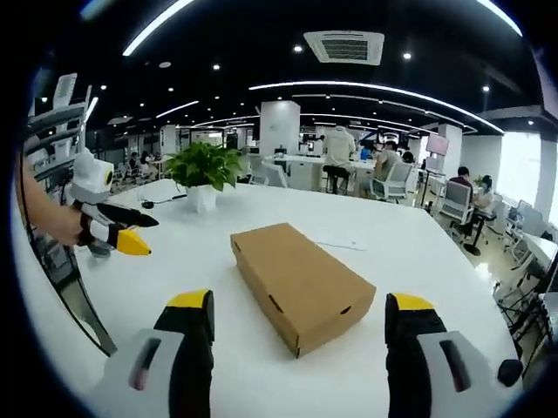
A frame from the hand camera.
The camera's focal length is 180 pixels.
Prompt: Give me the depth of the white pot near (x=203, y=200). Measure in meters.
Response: Around 0.748 meters.

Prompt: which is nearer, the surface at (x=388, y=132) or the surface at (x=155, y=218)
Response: Going with the surface at (x=155, y=218).

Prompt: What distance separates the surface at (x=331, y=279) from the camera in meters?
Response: It's about 0.283 meters away.

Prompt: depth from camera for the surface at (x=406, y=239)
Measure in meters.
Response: Depth: 0.607 meters.

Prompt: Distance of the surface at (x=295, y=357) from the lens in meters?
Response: The depth is 0.226 meters.

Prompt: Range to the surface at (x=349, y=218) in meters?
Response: That's 0.784 meters.

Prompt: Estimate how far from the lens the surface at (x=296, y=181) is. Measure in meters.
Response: Its depth is about 3.401 meters.

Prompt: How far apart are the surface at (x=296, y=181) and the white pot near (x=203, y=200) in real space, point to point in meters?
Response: Roughly 2.745 meters in a straight line.

